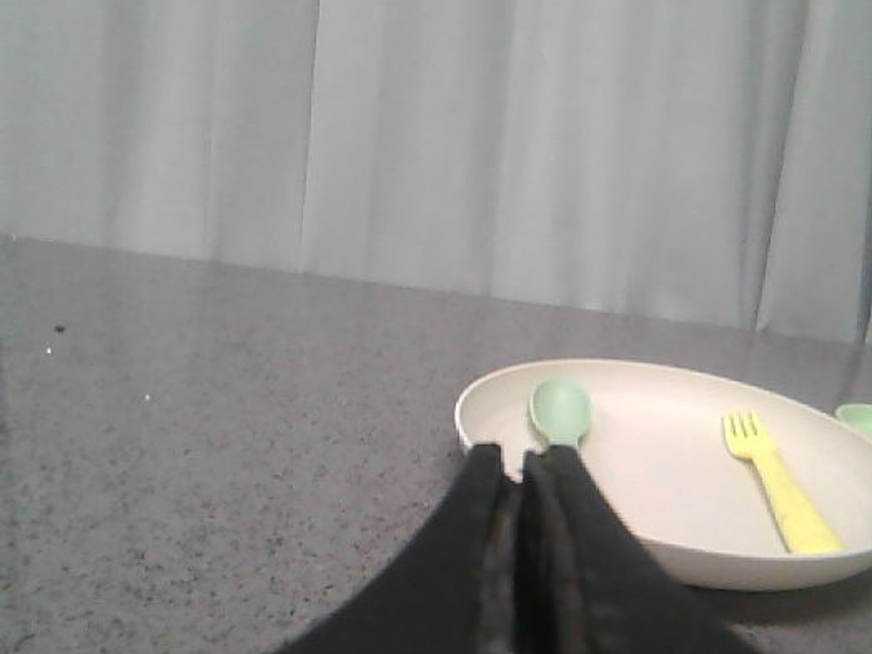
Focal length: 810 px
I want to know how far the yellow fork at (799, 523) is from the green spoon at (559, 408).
about 14.2 centimetres
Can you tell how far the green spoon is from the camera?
about 45.7 centimetres
